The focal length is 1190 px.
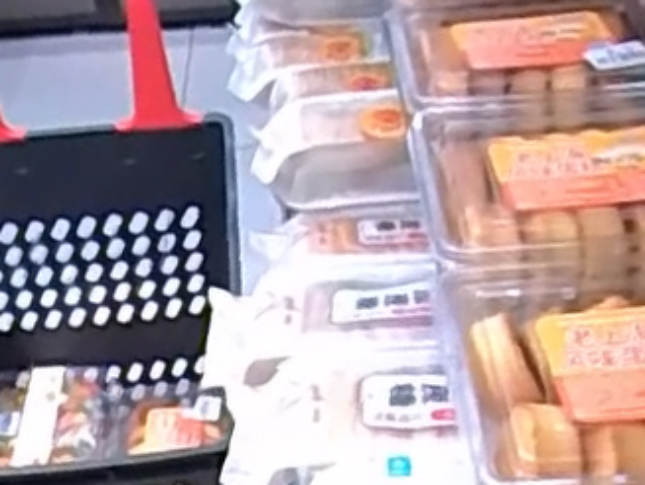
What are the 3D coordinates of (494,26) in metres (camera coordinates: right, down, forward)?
(0.113, -0.143, 0.783)

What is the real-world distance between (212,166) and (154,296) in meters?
0.206

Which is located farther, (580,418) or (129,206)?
(129,206)

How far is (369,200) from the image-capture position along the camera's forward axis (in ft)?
3.904

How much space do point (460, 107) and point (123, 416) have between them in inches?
35.62

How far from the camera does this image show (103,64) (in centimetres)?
271.6

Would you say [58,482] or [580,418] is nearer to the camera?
[580,418]

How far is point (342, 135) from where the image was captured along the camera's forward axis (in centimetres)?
117.6

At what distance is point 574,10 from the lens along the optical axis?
777mm

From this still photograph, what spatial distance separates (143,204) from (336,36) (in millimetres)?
329

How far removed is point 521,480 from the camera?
459 mm

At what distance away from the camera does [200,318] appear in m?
1.490

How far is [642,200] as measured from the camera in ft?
1.968

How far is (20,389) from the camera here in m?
1.474

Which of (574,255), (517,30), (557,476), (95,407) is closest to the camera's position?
(557,476)

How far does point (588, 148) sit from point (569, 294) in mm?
124

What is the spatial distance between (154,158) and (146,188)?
3.8 centimetres

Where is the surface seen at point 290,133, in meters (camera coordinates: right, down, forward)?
(-0.032, -0.113, 1.220)

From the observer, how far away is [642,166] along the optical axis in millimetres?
624

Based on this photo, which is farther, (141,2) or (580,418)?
(141,2)

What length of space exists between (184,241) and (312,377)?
564 mm

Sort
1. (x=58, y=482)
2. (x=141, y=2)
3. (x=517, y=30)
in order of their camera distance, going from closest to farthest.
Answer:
(x=517, y=30) → (x=58, y=482) → (x=141, y=2)

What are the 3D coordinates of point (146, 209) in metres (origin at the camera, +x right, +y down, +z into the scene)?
(-0.206, -0.038, 1.398)
